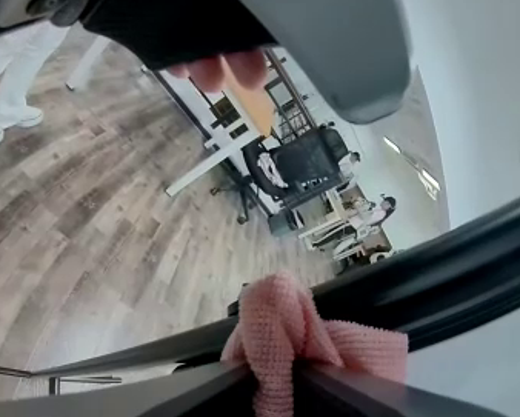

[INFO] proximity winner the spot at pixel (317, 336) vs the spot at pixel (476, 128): the spot at pixel (317, 336)
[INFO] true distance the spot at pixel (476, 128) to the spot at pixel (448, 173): 0.62 metres
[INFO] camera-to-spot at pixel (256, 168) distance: 1.79 metres
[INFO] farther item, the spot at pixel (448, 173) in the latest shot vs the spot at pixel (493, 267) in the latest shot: the spot at pixel (448, 173) in the latest shot
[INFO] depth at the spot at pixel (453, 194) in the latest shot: 2.46 metres
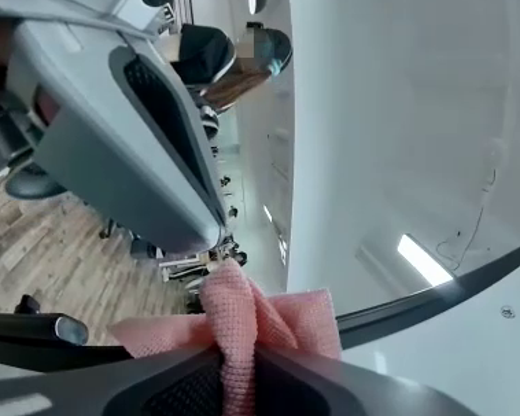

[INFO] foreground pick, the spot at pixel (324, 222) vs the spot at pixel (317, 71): the spot at pixel (317, 71)
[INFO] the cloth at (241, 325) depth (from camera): 0.09 metres
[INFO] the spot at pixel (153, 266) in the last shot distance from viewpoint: 2.75 metres
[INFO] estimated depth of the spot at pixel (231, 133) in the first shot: 2.47 metres
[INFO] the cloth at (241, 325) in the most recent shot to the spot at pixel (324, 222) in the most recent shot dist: 3.08 metres
